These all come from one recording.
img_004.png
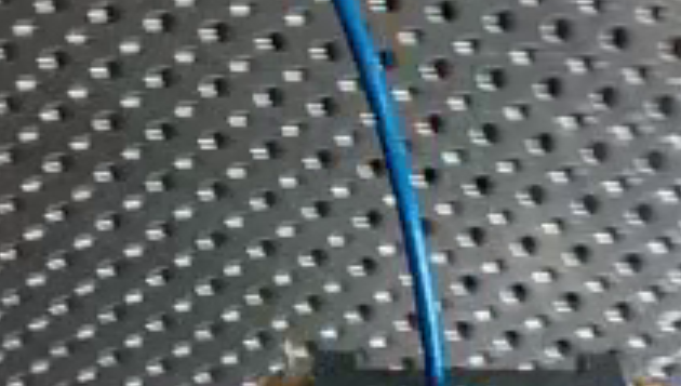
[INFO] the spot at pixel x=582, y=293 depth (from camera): 0.361 metres.
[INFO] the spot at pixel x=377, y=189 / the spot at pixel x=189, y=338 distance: 0.103 metres.
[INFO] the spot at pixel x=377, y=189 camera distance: 0.366 metres.
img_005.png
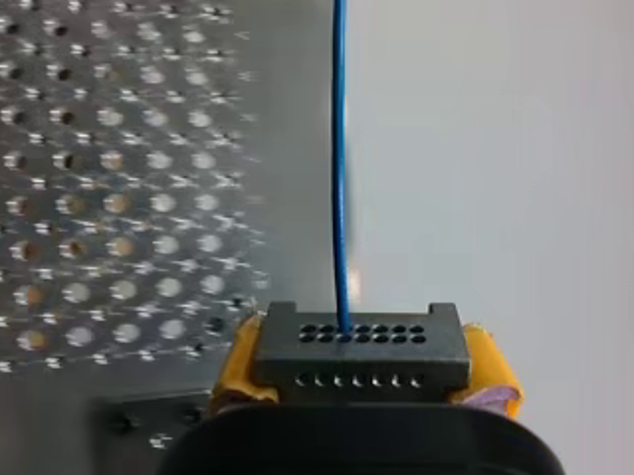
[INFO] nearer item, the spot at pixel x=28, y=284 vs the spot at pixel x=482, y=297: The spot at pixel x=28, y=284.
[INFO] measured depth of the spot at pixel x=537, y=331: 0.327 metres.
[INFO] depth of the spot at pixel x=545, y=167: 0.331 metres.
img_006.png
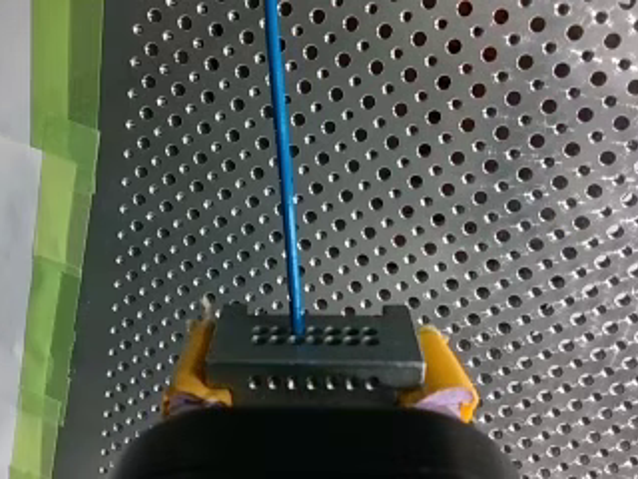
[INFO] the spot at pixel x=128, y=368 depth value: 0.472 metres.
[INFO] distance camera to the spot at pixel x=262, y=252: 0.411 metres.
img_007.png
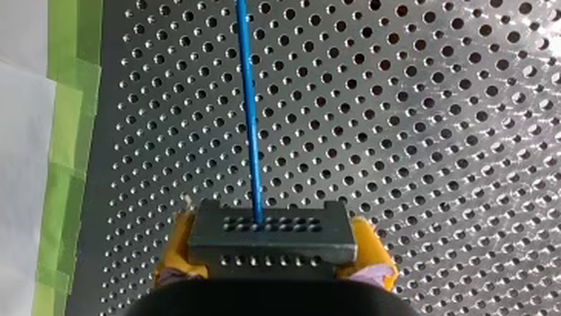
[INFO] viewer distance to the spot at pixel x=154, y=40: 0.383 metres.
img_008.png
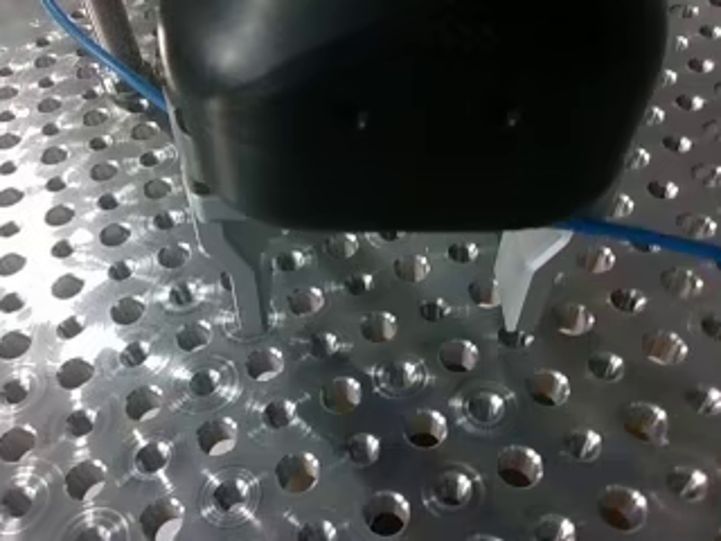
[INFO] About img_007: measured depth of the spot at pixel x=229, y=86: 0.385 metres.
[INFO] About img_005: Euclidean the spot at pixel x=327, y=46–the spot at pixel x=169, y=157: 0.097 metres.
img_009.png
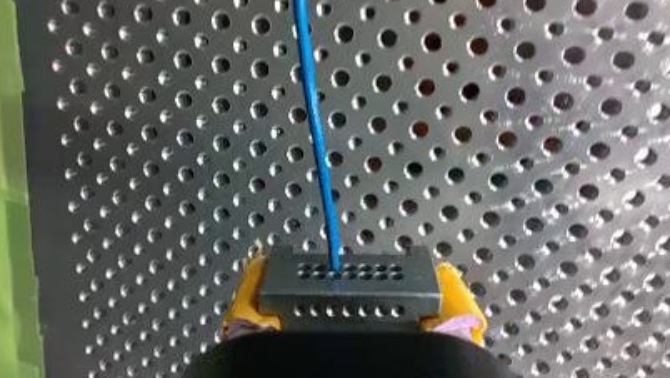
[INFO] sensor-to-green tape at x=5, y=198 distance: 0.303 metres.
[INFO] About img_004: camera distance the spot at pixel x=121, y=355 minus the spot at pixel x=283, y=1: 0.064 metres.
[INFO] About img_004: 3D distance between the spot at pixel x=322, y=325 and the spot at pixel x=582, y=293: 0.103 metres.
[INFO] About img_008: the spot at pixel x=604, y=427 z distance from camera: 0.144 metres.
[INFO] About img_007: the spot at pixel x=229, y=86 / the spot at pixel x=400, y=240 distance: 0.198 metres.
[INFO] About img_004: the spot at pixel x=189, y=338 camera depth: 0.403 metres.
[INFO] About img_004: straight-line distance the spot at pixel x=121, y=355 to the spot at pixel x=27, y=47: 0.128 metres.
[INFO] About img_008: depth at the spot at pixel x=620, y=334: 0.158 metres.
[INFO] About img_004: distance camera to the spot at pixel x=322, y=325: 0.389 metres.
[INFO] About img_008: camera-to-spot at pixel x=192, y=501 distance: 0.138 metres.
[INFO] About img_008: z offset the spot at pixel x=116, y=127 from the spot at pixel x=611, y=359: 0.067 metres.
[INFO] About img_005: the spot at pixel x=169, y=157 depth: 0.289 metres.
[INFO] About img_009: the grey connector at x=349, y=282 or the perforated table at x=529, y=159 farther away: The perforated table.
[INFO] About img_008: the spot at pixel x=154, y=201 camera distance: 0.197 metres.
